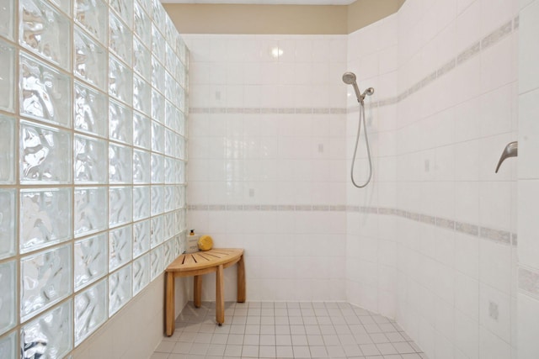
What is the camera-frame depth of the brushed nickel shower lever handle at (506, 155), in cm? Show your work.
Opposite edges: (511, 141), (497, 173)
Real size across the view ≈ 11.0 cm
Size in pixels = √((511 − 497)² + (173 − 141)²) = 35 px
Focal length ≈ 270 px
Distance = focal length × real size ÷ size in pixels = 270 × 11.0 ÷ 35 = 84.9 cm
